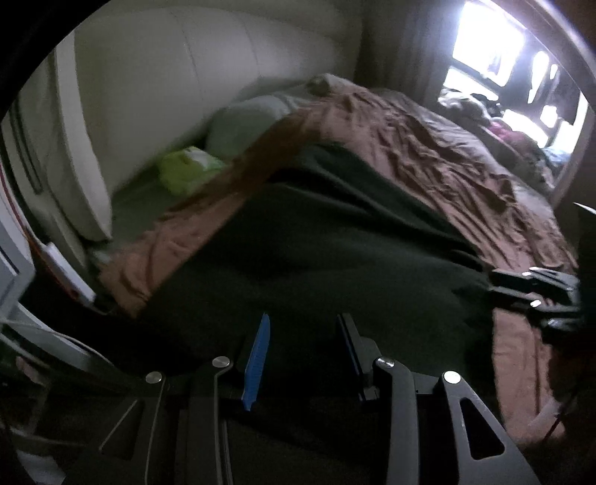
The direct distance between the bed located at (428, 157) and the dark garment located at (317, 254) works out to 62.9 cm.
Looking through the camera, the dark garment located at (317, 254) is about 18.0 cm away.
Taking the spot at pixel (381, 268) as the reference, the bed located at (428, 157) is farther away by 39.2 cm.
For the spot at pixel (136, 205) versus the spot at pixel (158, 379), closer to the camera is the spot at pixel (158, 379).
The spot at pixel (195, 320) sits 12.9 cm from the camera.
